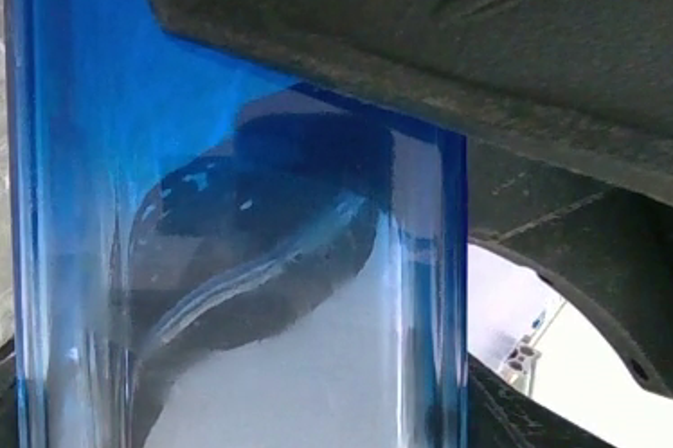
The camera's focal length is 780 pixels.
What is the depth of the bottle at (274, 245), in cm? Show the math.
Real span ~ 5.6 cm
Edges: (17, 251), (463, 241)
Apparent span = sqrt((463 - 17)**2 + (251 - 241)**2) = 446 px
Depth = focal length * real span / apparent span = 780 * 5.6 / 446 = 9.8 cm
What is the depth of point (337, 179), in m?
0.10
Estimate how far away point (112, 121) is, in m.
0.10
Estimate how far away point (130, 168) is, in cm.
9.6
